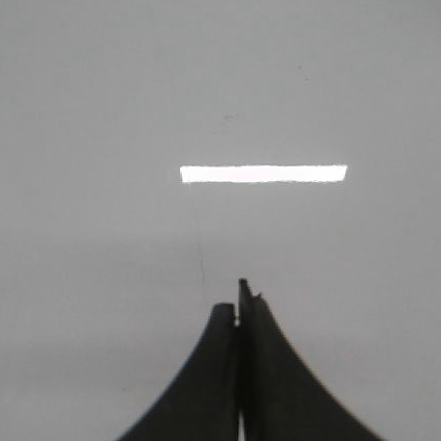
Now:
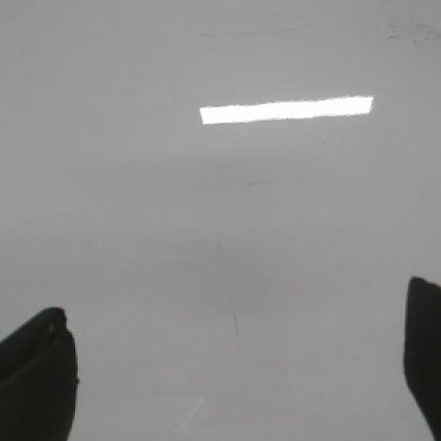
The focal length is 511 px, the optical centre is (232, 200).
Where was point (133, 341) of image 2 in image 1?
[82, 285]
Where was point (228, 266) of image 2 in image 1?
[195, 204]
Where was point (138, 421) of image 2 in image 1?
[80, 380]
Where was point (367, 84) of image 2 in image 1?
[352, 21]
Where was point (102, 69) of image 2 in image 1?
out of view
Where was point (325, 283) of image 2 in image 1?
[301, 227]
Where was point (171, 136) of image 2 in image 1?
[142, 61]
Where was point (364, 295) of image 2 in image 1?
[343, 242]
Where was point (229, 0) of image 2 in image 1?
out of view
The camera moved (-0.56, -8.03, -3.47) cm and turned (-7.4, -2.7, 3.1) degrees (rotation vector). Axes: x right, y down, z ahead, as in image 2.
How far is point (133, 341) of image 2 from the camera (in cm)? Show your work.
In image 1: (82, 285)
Lens distortion: small
Corrected for the turn = (82, 285) rotated by (7.4, 2.7, -3.1) degrees = (113, 225)
Parallax in y = 225 - 341 = -116 px
Pixels from centre = 225 - 200 = 25 px
Depth = (focal length × move down - pixels from centre × move ahead) / parallax = (511 × (-8.03) - 25 × (-3.47)) / (-116) = (-4103.33 - (-86.75)) / (-116) = -4016.58 / (-116) = 34.6 cm
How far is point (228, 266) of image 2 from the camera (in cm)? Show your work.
In image 1: (195, 204)
Lens distortion: small
Corrected for the turn = (195, 204) rotated by (7.4, 2.7, -3.1) degrees = (217, 139)
Parallax in y = 139 - 266 = -127 px
Pixels from centre = 139 - 200 = -61 px
Depth = (focal length × move down - pixels from centre × move ahead) / parallax = (511 × (-8.03) - (-61) × (-3.47)) / (-127) = (-4103.33 - 211.67) / (-127) = -4315 / (-127) = 34.0 cm
